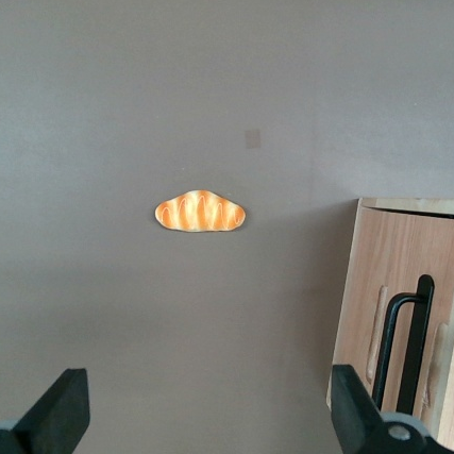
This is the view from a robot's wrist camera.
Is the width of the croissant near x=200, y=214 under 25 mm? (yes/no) no
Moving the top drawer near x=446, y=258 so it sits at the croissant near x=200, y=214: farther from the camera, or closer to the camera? farther
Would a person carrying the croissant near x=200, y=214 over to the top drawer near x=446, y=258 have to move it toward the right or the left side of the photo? right
